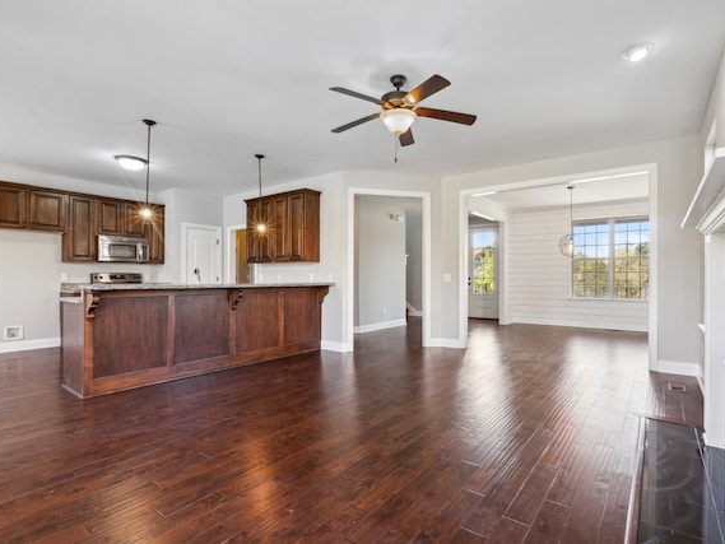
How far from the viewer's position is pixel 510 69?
9.59 ft

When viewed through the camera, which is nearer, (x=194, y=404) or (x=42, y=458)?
(x=42, y=458)

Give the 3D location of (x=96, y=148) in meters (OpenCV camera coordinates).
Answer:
(-3.21, -1.49, 4.91)

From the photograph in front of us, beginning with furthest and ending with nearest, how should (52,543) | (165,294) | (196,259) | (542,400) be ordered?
(196,259) > (165,294) > (542,400) > (52,543)

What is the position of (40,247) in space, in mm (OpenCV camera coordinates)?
(-4797, -361, 6101)

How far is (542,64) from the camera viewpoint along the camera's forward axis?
2.84 metres

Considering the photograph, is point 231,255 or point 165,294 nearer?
point 165,294

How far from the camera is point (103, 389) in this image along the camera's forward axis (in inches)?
145

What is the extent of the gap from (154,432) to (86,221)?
501cm

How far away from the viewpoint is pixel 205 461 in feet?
7.63

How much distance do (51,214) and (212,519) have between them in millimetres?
6104

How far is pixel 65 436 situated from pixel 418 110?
133 inches

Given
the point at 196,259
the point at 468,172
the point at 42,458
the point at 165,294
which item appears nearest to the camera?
the point at 42,458

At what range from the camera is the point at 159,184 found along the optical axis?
6812 millimetres

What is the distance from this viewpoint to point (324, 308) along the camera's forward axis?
591 cm

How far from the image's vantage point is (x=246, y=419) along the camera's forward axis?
299 centimetres

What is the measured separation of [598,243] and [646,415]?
20.1 feet

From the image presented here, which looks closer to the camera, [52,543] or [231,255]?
[52,543]

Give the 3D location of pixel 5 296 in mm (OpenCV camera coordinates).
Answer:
(-5025, 343, 5794)

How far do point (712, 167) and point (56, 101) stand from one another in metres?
4.69

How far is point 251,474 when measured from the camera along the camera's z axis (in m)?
2.16

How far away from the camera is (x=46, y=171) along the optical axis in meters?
5.99

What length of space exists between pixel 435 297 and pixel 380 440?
3630mm
